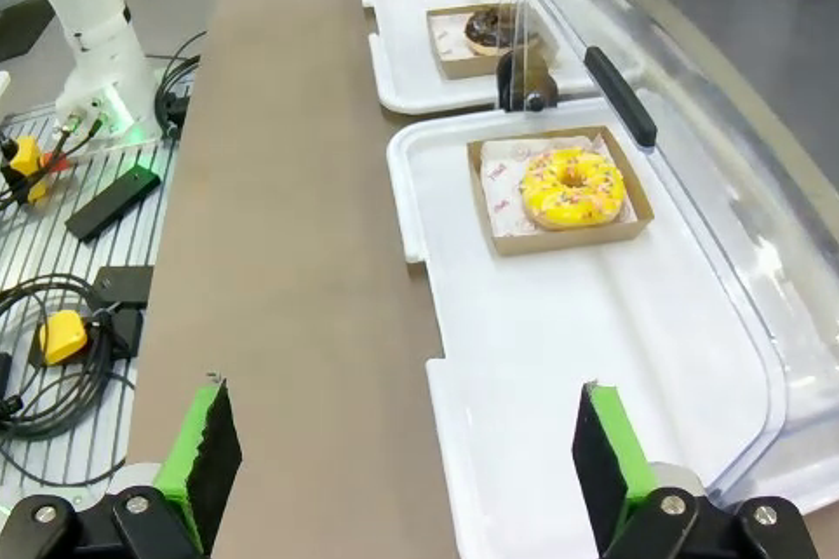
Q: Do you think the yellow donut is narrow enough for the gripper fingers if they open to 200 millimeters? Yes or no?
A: yes
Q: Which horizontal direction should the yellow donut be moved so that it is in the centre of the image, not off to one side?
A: left
